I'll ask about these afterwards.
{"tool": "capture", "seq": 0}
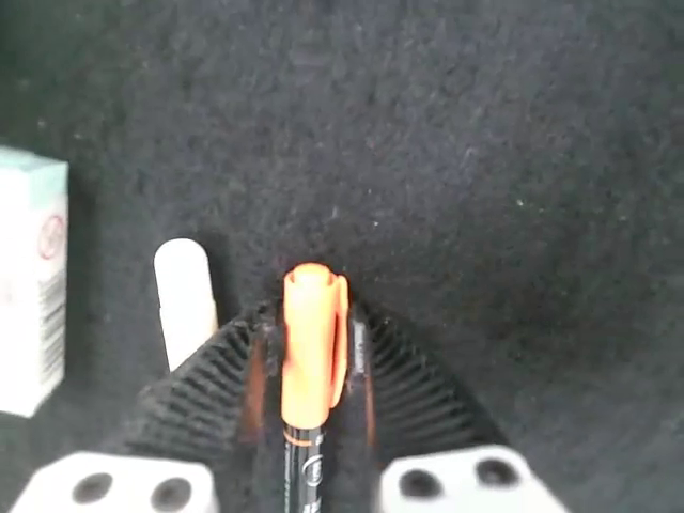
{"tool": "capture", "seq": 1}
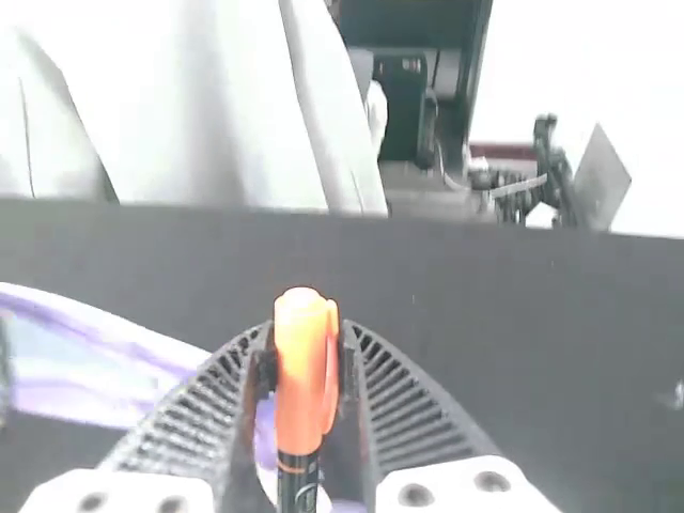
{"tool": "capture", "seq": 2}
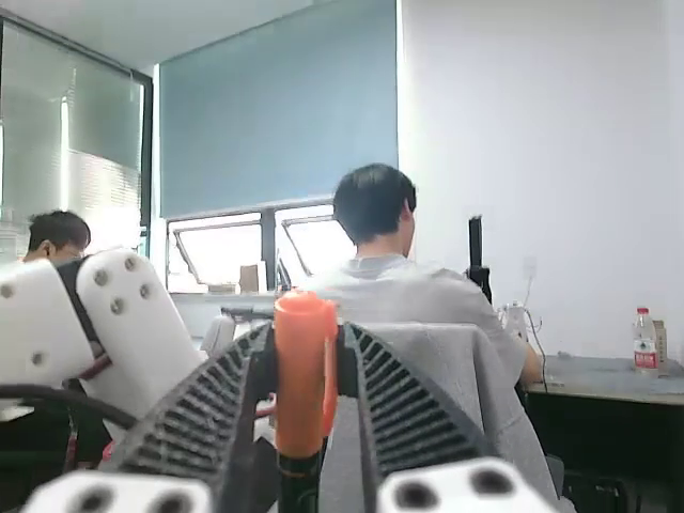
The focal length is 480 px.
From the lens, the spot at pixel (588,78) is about 1844 mm away.
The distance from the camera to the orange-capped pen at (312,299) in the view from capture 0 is 118 mm.
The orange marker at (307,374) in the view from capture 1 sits 122 mm from the camera.
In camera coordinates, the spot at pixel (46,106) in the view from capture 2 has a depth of 2659 mm.
